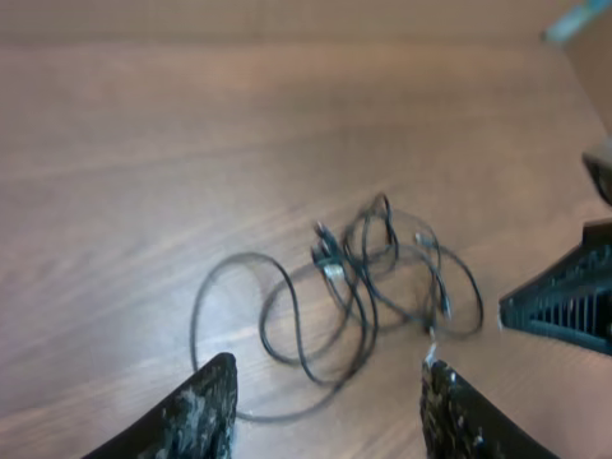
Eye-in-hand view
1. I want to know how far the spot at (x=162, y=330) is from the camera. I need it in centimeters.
The spot at (x=162, y=330) sits about 42.4 centimeters away.
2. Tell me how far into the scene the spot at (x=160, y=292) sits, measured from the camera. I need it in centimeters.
Around 43.5 centimeters.
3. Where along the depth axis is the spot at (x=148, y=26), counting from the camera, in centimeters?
About 51.5 centimeters.
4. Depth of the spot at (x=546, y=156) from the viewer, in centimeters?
74.9 centimeters.
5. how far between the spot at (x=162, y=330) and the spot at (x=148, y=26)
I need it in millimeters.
~363 millimeters
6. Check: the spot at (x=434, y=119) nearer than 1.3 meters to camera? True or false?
true
